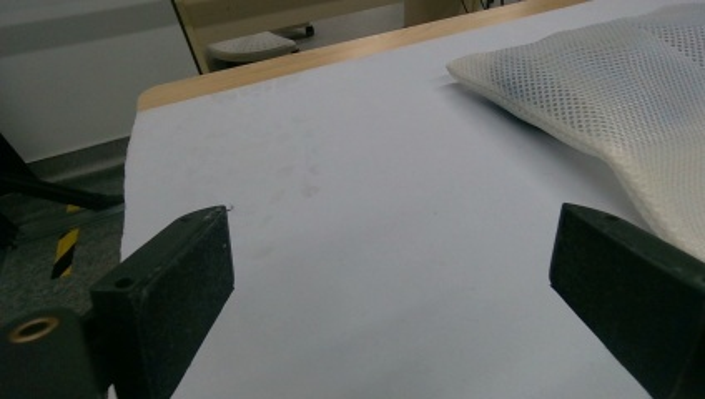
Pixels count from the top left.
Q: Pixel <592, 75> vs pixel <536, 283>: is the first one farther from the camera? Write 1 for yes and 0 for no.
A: 1
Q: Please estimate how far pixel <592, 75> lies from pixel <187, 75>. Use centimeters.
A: 128.1 cm.
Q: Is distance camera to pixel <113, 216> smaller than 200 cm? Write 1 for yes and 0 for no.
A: 1
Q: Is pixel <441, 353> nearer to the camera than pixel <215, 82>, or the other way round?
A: Pixel <441, 353>.
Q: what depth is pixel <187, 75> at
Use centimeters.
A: 124.0 cm.
